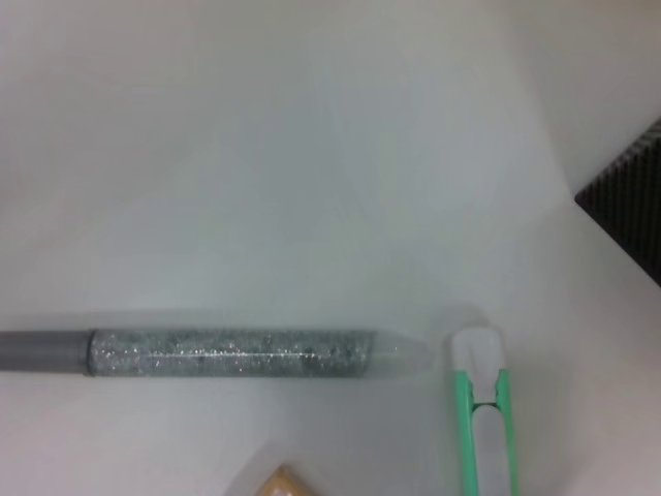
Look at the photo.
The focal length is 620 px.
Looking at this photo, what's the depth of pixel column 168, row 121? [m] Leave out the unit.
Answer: 0.203
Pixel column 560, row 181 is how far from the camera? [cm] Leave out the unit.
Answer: 20.0
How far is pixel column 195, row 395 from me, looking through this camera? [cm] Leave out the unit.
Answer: 18.8
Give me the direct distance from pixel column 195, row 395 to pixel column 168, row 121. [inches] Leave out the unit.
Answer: 3.4
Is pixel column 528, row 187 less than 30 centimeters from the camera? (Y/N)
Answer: Y
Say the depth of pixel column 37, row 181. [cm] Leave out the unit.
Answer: 19.9
